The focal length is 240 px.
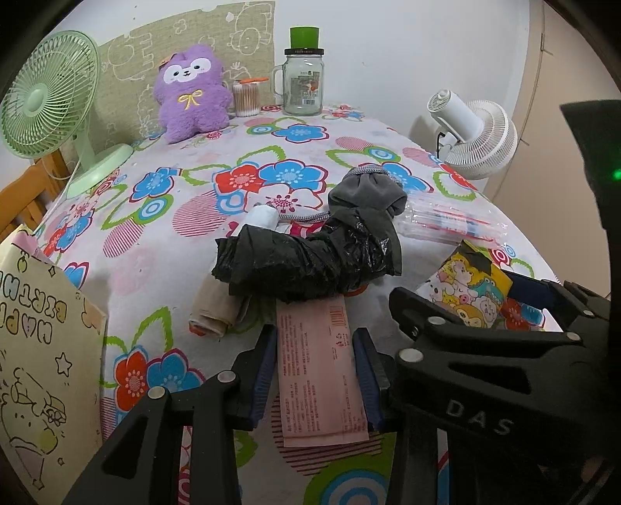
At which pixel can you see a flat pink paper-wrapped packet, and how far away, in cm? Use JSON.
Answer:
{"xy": [320, 373], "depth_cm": 10.8}

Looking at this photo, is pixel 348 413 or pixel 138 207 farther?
pixel 138 207

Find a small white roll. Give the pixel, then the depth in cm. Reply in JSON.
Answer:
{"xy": [261, 216], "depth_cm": 16.2}

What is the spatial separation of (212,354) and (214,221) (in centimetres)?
11.4

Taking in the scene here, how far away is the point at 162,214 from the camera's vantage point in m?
0.197

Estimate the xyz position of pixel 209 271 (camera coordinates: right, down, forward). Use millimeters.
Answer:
(-70, 0, 151)

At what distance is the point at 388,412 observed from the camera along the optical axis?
6.3 cm

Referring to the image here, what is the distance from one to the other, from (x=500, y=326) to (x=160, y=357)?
22.9 centimetres

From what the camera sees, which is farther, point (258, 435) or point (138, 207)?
point (138, 207)

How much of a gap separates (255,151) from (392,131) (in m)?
0.248

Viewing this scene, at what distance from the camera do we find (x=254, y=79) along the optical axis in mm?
328

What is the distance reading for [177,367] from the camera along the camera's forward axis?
113 mm

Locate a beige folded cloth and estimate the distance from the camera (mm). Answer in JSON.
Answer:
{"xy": [215, 310], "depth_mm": 121}

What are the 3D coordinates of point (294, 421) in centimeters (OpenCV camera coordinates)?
(-0.8, 6.9, 9.4)

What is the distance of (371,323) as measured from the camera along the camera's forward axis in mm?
136

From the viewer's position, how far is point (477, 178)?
53.0 centimetres

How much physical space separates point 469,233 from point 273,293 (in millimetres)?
162

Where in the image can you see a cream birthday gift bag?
(35, 349)

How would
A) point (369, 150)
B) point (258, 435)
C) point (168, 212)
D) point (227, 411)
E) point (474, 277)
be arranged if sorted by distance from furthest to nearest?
point (369, 150)
point (168, 212)
point (474, 277)
point (258, 435)
point (227, 411)

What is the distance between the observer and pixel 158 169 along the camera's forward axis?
0.865 feet

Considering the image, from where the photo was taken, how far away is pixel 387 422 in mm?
61

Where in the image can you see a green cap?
(304,37)

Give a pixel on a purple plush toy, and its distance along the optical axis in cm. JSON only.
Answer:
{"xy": [188, 93], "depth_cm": 28.1}
